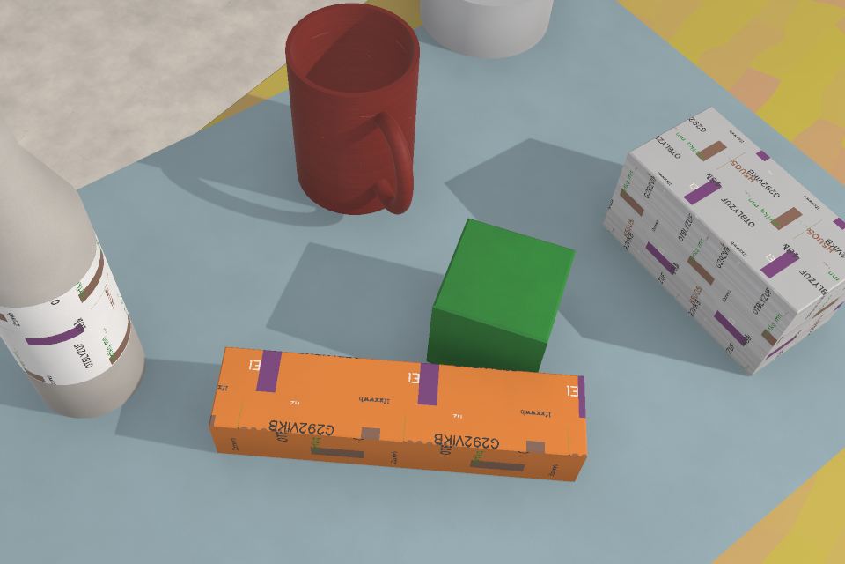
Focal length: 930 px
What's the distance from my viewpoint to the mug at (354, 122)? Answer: 0.521 m
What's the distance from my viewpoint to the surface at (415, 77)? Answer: 0.529 m
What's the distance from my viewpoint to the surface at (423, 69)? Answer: 0.668 m
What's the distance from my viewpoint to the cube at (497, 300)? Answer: 0.488 m
